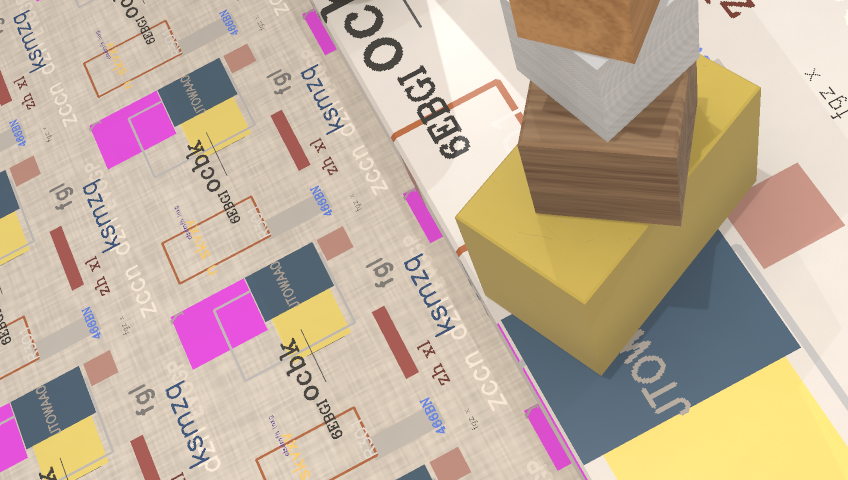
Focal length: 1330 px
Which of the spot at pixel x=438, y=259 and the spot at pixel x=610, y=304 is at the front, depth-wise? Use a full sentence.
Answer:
Out of the spot at pixel x=438, y=259 and the spot at pixel x=610, y=304, closest to the camera is the spot at pixel x=610, y=304.
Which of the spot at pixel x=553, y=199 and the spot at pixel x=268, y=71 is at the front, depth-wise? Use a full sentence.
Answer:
Out of the spot at pixel x=553, y=199 and the spot at pixel x=268, y=71, closest to the camera is the spot at pixel x=553, y=199.
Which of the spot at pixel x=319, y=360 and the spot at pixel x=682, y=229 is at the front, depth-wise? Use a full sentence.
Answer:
Out of the spot at pixel x=319, y=360 and the spot at pixel x=682, y=229, closest to the camera is the spot at pixel x=682, y=229.
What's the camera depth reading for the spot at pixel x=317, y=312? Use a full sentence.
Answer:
The z-distance from the camera to the spot at pixel x=317, y=312 is 1.26 meters.
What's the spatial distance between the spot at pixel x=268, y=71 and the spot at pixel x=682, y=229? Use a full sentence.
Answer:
The direct distance between the spot at pixel x=268, y=71 and the spot at pixel x=682, y=229 works out to 0.95 meters.
